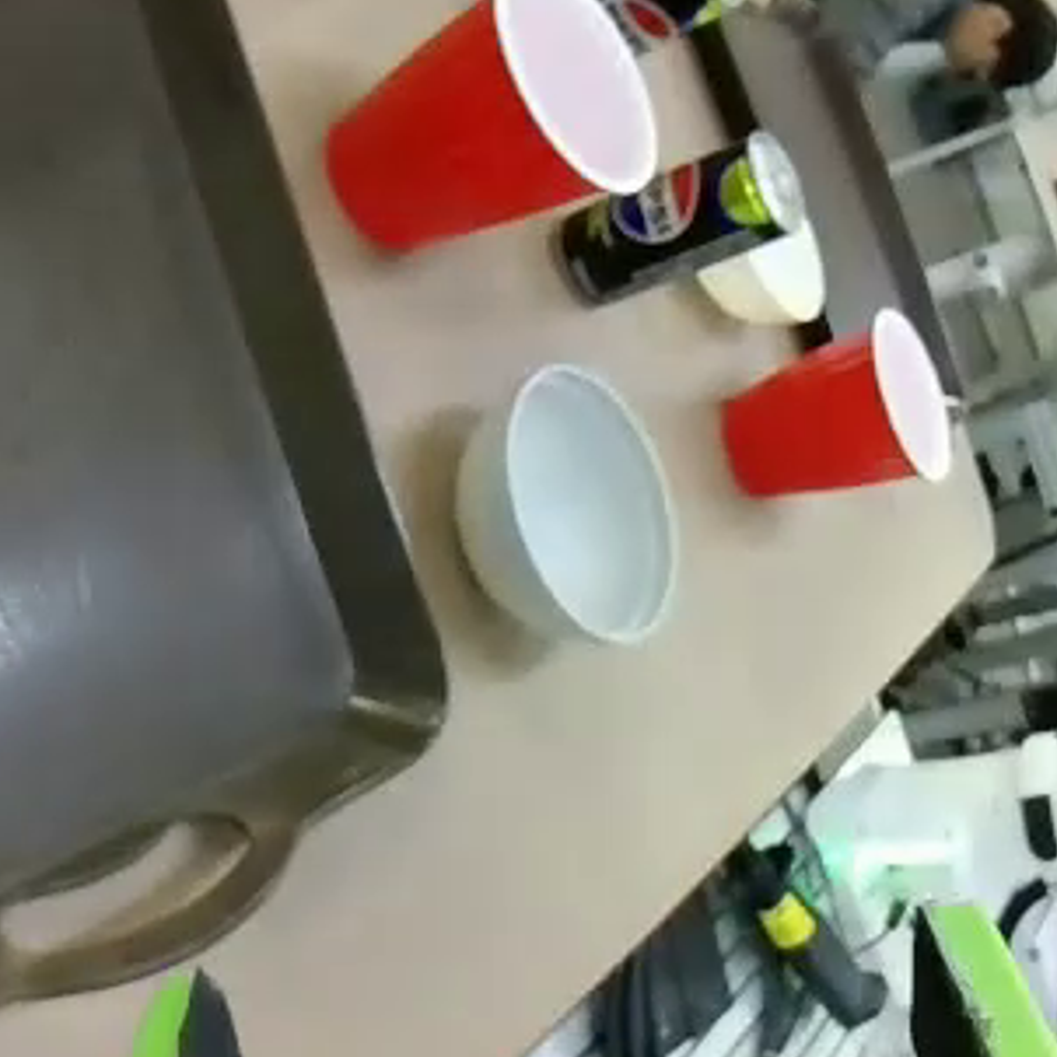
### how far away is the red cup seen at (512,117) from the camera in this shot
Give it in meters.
0.428 meters.

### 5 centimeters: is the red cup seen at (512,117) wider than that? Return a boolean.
True

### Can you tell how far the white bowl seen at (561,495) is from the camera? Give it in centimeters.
52.4 centimeters.

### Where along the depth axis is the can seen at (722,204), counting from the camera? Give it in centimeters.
56.2 centimeters.

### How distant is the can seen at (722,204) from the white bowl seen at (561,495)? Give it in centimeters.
15.5 centimeters.

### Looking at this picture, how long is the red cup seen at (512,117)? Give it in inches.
4.9 inches.

